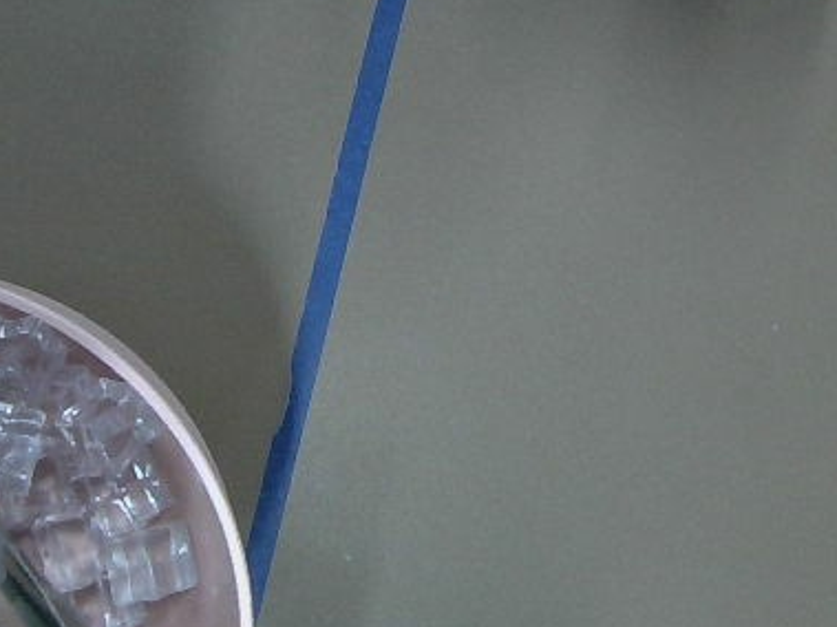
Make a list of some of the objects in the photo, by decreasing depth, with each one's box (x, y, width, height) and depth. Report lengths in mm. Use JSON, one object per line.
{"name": "clear plastic ice cube", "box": [31, 512, 71, 80], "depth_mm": 349}
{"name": "clear plastic ice cube", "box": [99, 521, 100, 84], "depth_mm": 346}
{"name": "clear plastic ice cube", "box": [60, 380, 101, 97], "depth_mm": 345}

